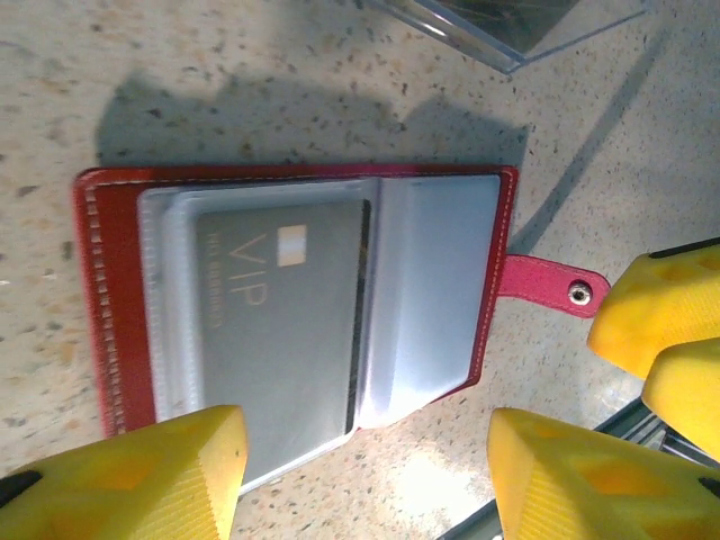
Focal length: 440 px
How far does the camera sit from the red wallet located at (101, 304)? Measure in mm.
The depth is 97mm.

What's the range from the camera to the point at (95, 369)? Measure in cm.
Roughly 10.6cm.

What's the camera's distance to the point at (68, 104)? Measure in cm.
I'd say 8.7cm.

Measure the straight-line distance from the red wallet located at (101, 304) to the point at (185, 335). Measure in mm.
About 21mm, straight-line.

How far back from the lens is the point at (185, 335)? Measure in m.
The point at (185, 335) sits about 0.109m away.

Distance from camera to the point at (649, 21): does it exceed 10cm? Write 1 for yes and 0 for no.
1

